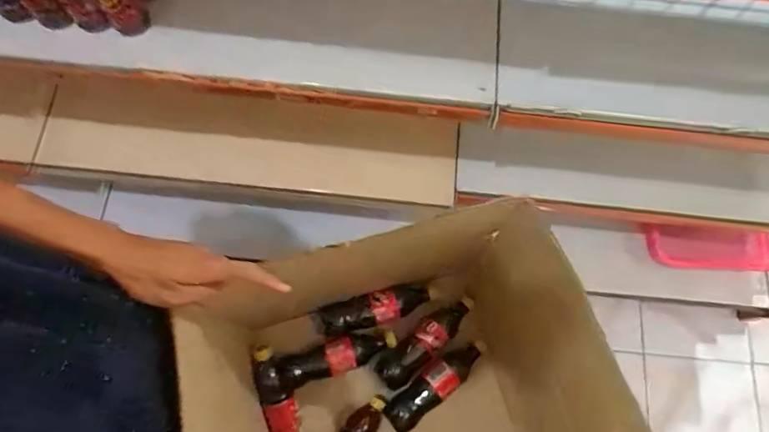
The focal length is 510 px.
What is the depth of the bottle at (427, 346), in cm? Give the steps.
Endpoints: (381, 381), (463, 301)
Physical size ≈ 20.0 cm
Apparent size = √((463 - 381)² + (381 - 301)²) = 115 px
Depth = focal length · physical size / apparent size = 510 · 20.0 / 115 = 88.7 cm
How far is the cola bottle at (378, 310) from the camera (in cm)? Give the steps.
Endpoints: (318, 325), (429, 294)
Physical size ≈ 20.4 cm
Apparent size = √((429 - 318)² + (325 - 294)²) = 115 px
Depth = focal length · physical size / apparent size = 510 · 20.4 / 115 = 90.5 cm
